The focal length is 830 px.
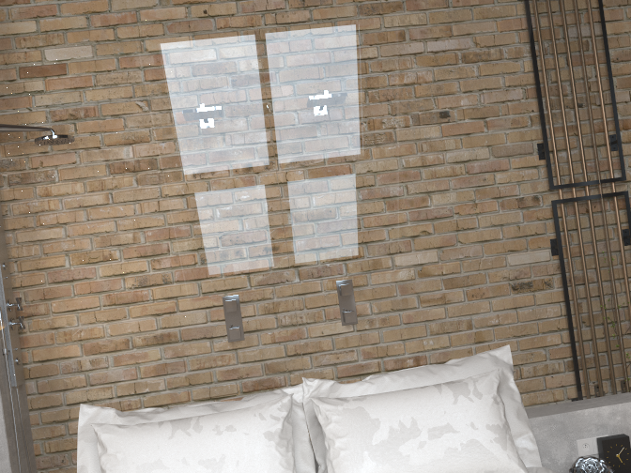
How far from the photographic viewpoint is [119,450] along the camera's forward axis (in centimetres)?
290

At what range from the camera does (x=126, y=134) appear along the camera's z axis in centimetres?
350

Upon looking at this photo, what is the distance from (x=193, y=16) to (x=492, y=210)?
151 cm

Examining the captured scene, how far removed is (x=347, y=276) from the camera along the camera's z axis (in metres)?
3.53

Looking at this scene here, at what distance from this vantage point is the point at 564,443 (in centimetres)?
335

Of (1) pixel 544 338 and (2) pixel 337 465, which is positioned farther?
(1) pixel 544 338

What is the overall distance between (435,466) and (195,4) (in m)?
2.11

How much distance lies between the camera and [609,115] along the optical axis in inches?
184

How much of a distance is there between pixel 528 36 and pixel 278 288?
1.56 m

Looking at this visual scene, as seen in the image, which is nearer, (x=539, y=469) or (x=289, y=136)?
(x=539, y=469)

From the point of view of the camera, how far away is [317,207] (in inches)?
139

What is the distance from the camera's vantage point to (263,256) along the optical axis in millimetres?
3513

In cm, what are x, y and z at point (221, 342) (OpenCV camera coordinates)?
(-39, 44, 348)

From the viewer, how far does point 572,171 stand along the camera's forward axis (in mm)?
3631

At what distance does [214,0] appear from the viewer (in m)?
3.56

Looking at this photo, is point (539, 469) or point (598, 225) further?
point (598, 225)

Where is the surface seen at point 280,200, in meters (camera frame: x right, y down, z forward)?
(-0.15, -0.15, 3.53)

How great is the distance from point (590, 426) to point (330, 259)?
1.28m

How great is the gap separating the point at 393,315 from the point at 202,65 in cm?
133

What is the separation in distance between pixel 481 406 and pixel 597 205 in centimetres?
119

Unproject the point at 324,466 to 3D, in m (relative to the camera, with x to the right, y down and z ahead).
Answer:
(0.03, 0.86, 3.09)
